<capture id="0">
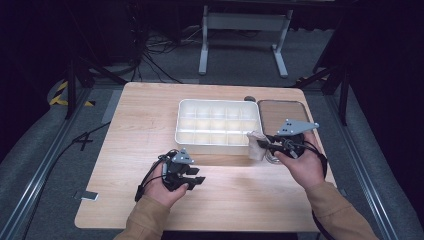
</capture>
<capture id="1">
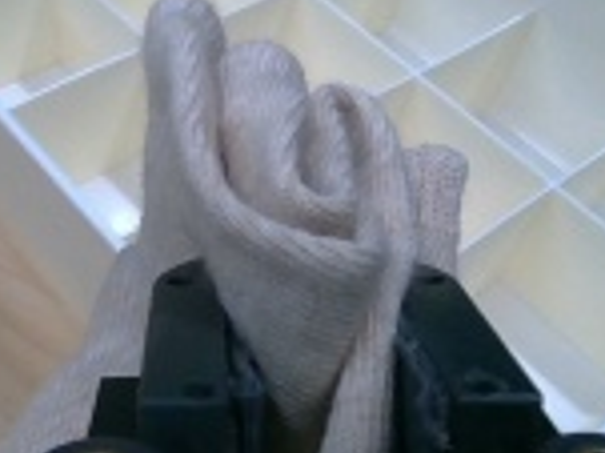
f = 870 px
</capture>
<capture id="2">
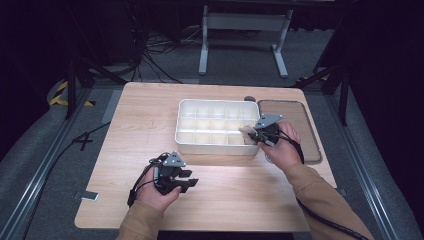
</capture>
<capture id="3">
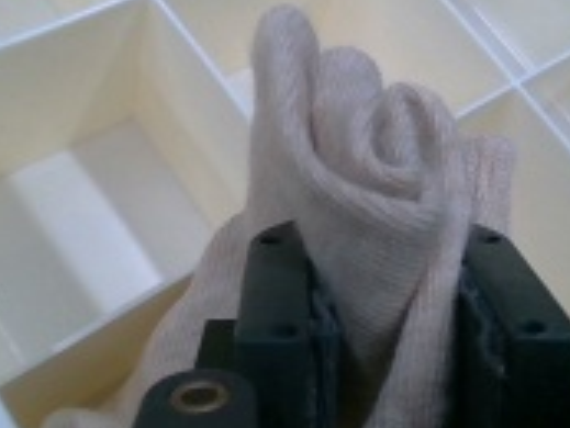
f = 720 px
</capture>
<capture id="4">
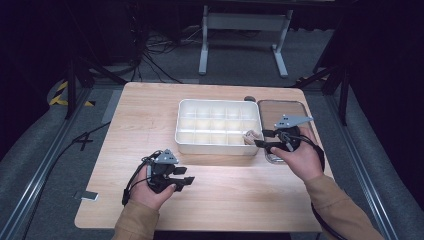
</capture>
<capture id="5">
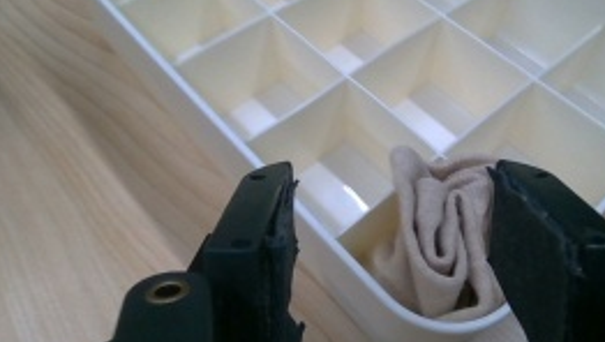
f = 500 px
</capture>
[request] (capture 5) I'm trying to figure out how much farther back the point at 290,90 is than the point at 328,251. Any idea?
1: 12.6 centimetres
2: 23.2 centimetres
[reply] 1
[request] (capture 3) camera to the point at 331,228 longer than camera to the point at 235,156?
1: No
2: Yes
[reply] 1
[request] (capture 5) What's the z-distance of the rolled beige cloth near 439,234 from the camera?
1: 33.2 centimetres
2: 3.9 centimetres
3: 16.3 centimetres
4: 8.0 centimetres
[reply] 3
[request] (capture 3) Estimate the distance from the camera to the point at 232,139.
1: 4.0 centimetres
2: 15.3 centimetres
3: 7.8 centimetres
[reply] 2
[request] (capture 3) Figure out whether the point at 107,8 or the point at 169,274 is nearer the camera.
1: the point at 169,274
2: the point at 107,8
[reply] 2
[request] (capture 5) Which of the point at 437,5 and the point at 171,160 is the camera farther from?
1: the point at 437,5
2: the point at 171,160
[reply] 1
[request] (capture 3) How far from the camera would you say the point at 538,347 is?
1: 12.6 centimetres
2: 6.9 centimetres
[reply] 2
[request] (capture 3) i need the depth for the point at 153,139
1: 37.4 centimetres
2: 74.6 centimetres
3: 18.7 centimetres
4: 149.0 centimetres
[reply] 3
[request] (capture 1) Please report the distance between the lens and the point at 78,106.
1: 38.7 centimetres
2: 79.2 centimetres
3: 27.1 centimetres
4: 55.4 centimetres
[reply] 3
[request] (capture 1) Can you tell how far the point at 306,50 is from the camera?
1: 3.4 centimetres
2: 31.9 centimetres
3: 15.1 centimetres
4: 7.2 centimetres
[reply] 2
